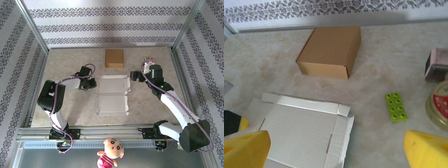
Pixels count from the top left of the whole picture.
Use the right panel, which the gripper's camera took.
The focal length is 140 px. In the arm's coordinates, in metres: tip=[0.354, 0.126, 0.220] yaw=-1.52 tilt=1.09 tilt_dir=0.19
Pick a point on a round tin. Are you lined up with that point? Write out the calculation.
Round tin: at (437, 109)
Where the gripper would land, going straight down: (363, 167)
Offset right in the picture: about 0.144 m
Offset up in the picture: about 0.082 m
Picture right, in the arm's axes = (cos(yaw), sin(yaw)) = (cos(-1.52), sin(-1.52)) = (0.051, -0.999)
Picture up, in the arm's axes = (-sin(yaw), cos(yaw)) = (0.999, 0.051)
Move = offset right * picture right + offset up * picture up = 0.144 * (0.051, -0.999) + 0.082 * (0.999, 0.051) = (0.089, -0.140) m
Target = tip + move = (0.354, 0.126) + (0.089, -0.140) = (0.443, -0.014) m
Distance to move = sqrt(0.089^2 + (-0.140)^2) = 0.166 m
Lined up (within 0.02 m)? 0.166 >= 0.02, so no
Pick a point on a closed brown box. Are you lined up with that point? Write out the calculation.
Closed brown box: at (329, 50)
Where the gripper would land, going straight down: (363, 167)
Offset right in the picture: about -0.056 m
Offset up in the picture: about 0.271 m
Picture right, in the arm's axes = (cos(yaw), sin(yaw)) = (cos(-1.52), sin(-1.52)) = (0.051, -0.999)
Picture up, in the arm's axes = (-sin(yaw), cos(yaw)) = (0.999, 0.051)
Move = offset right * picture right + offset up * picture up = -0.056 * (0.051, -0.999) + 0.271 * (0.999, 0.051) = (0.268, 0.070) m
Target = tip + move = (0.354, 0.126) + (0.268, 0.070) = (0.622, 0.196) m
Distance to move = sqrt(0.268^2 + 0.070^2) = 0.277 m
Lined up (within 0.02 m)? 0.277 >= 0.02, so no
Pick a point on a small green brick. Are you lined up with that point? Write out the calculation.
Small green brick: at (395, 107)
Where the gripper would land, going straight down: (363, 167)
Offset right in the picture: about 0.080 m
Offset up in the picture: about 0.106 m
Picture right, in the arm's axes = (cos(yaw), sin(yaw)) = (cos(-1.52), sin(-1.52)) = (0.051, -0.999)
Picture up, in the arm's axes = (-sin(yaw), cos(yaw)) = (0.999, 0.051)
Move = offset right * picture right + offset up * picture up = 0.080 * (0.051, -0.999) + 0.106 * (0.999, 0.051) = (0.110, -0.075) m
Target = tip + move = (0.354, 0.126) + (0.110, -0.075) = (0.464, 0.051) m
Distance to move = sqrt(0.110^2 + (-0.075)^2) = 0.133 m
Lined up (within 0.02 m)? 0.133 >= 0.02, so no
